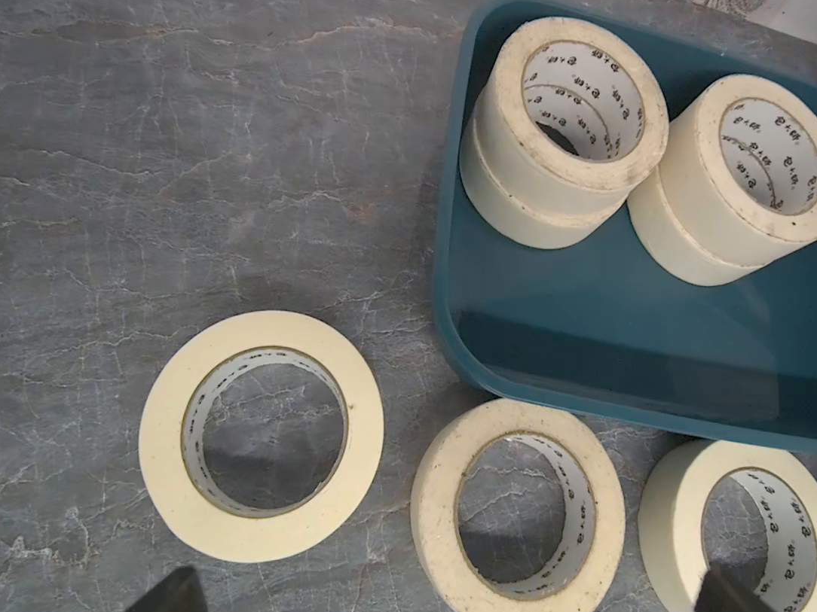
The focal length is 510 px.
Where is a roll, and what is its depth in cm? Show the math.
Pixel: (228, 531)
Edge pixels: (139, 436), (382, 436)
Size in pixels = 382 - 139 = 243 px
Actual size ≈ 11.6 cm
Distance = focal length * actual size / size in pixels = 510 * 11.6 / 243 = 24.3 cm
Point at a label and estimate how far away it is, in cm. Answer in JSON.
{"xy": [771, 157], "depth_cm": 36.2}
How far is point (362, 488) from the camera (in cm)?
25.5
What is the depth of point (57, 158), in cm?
30.3
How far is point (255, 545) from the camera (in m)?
0.238
